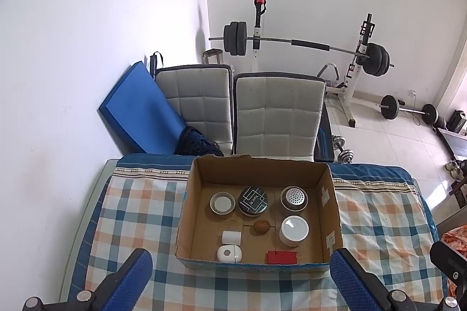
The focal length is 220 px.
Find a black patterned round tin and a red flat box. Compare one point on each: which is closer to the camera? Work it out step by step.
Black patterned round tin: at (253, 200), depth ~ 54.3 cm
Red flat box: at (282, 257), depth ~ 47.5 cm
Depths: 47.5 < 54.3
Answer: red flat box
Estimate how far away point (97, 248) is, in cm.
48.6
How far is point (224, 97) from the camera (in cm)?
94.4
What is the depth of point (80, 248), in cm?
48.3
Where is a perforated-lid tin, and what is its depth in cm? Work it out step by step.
Location: (294, 198)
Opposite edges: (280, 198), (307, 198)
Apparent size = 307 - 280 = 27 px
Actual size ~ 6.7 cm
Depth = focal length * actual size / apparent size = 220 * 6.7 / 27 = 54.6 cm
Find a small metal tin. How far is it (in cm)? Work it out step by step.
Location: (221, 203)
Opposite edges: (209, 204), (235, 202)
Apparent size = sqrt((235 - 209)**2 + (204 - 202)**2) = 26 px
Actual size ~ 6.5 cm
Depth = focal length * actual size / apparent size = 220 * 6.5 / 26 = 55.0 cm
